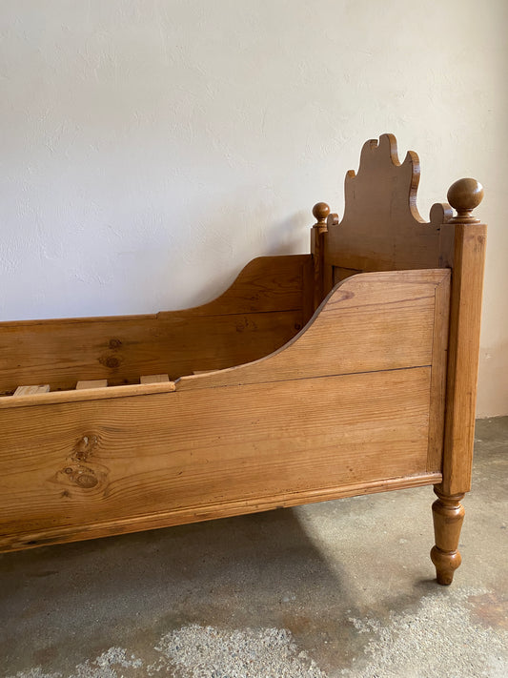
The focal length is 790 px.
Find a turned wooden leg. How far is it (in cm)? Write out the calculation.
Pixel: (447, 535)
Endpoints: (445, 585), (448, 495)
Span in pixels = √((448 − 445)² + (585 − 495)²) = 90 px
True span ≈ 20.5 cm
Depth = focal length × true span ÷ span in pixels = 790 × 20.5 ÷ 90 = 179.9 cm
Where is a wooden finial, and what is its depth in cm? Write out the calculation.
Pixel: (465, 199)
Endpoints: (462, 222), (468, 178)
Span in pixels = √((468 − 462)² + (222 − 178)²) = 44 px
True span ≈ 9.1 cm
Depth = focal length × true span ÷ span in pixels = 790 × 9.1 ÷ 44 = 163.4 cm
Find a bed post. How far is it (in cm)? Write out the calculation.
Pixel: (459, 377)
Endpoints: (448, 583), (474, 179)
Span in pixels = √((474 − 448)² + (583 − 179)²) = 405 px
True span ≈ 88.1 cm
Depth = focal length × true span ÷ span in pixels = 790 × 88.1 ÷ 405 = 171.8 cm
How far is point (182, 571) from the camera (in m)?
1.929
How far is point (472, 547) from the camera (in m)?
1.974
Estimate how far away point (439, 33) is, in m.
2.464
